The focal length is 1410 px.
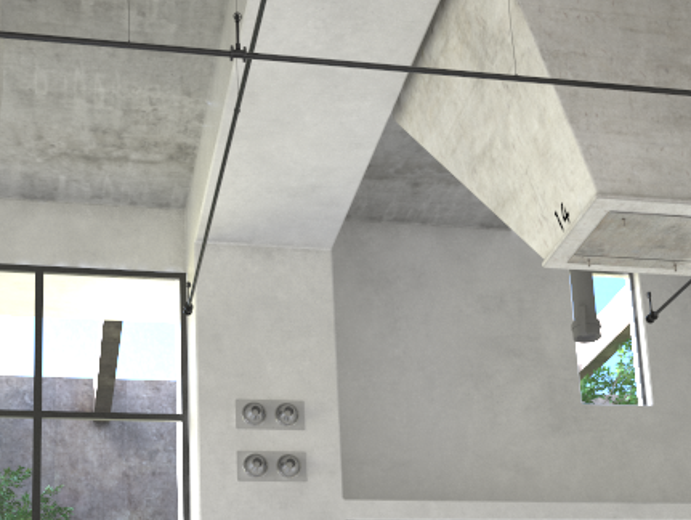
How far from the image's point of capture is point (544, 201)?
10.3 m

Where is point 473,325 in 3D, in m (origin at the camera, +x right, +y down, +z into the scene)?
(1.43, 0.72, 15.72)

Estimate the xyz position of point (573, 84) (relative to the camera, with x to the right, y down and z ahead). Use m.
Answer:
(1.51, -1.15, 9.56)

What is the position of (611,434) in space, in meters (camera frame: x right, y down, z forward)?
(2.97, 1.92, 15.49)

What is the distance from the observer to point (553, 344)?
51.9 ft

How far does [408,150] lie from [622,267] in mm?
4433

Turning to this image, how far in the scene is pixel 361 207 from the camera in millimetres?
15700

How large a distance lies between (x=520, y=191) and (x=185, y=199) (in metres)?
5.61

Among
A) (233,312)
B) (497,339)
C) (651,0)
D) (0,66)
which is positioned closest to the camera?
(651,0)

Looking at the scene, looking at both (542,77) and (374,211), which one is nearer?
(542,77)

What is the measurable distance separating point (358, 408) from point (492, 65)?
17.7ft

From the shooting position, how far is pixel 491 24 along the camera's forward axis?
1053 cm

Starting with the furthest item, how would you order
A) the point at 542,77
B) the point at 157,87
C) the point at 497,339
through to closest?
the point at 497,339, the point at 157,87, the point at 542,77

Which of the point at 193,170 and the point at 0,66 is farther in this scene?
the point at 193,170

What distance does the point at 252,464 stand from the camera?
44.5ft

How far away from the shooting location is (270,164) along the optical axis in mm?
13198

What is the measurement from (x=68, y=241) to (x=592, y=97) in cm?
707

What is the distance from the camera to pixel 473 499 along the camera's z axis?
1484 cm

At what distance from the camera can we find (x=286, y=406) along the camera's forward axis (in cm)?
1388

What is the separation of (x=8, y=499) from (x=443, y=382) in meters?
17.5

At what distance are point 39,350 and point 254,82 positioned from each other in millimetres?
4249

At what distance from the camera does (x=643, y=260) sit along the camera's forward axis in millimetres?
10442

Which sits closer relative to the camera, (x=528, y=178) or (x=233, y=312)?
(x=528, y=178)
